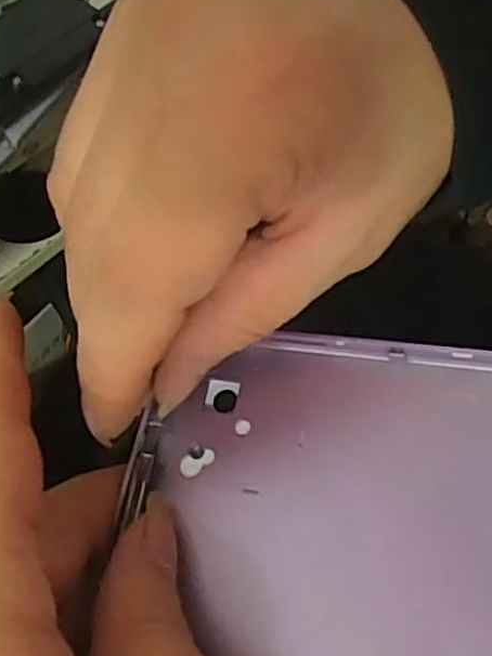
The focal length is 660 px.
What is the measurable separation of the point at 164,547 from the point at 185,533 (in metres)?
0.014

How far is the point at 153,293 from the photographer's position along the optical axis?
0.118 metres

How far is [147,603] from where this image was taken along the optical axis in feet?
0.442

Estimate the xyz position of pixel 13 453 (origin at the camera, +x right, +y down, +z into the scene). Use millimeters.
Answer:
(-43, 23, 121)

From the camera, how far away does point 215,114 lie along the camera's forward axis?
0.108 m

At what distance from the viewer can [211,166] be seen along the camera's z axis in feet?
0.358

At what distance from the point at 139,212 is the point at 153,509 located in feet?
0.246

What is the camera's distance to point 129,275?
0.117 metres

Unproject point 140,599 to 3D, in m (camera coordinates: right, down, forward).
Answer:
(-0.021, 0.053, 0.135)

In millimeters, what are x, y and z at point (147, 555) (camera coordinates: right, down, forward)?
(-21, 48, 146)

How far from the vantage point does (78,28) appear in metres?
0.192

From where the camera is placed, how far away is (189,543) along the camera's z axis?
16.3 cm

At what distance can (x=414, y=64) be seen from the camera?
0.404 feet

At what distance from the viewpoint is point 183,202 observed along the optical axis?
0.364ft
